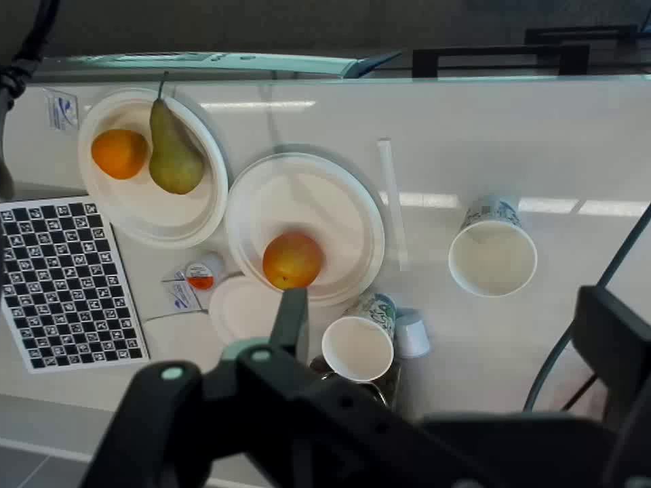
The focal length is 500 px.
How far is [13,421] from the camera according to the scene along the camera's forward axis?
976 mm

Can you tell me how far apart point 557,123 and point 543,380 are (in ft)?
1.145

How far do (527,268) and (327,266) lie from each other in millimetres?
286

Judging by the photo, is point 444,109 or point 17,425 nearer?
point 444,109

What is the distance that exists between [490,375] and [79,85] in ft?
2.312

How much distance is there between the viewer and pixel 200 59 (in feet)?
2.148

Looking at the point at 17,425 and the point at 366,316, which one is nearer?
the point at 366,316

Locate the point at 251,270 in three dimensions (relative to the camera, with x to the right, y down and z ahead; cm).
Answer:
(-10.8, 4.0, 74.2)

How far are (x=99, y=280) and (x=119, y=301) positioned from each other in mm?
47

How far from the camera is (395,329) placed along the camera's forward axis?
682mm

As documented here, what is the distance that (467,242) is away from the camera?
1.748ft

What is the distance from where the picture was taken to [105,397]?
37.97 inches

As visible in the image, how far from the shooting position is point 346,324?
1.991ft

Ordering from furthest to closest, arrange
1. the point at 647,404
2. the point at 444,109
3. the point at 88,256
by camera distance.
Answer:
the point at 88,256 → the point at 444,109 → the point at 647,404

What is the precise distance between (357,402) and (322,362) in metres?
0.668

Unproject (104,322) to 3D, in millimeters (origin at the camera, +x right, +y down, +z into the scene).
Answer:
(-374, 133, 867)

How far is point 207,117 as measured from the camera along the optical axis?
2.174 feet

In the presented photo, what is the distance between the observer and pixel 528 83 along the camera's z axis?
1.734ft

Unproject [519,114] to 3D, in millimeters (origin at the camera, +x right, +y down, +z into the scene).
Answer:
(216, -144, 545)

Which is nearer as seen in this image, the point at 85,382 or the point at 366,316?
the point at 366,316

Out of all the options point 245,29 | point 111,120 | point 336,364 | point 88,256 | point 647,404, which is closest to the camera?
point 647,404

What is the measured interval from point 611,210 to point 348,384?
56.8cm

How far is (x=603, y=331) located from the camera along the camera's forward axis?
0.453 feet
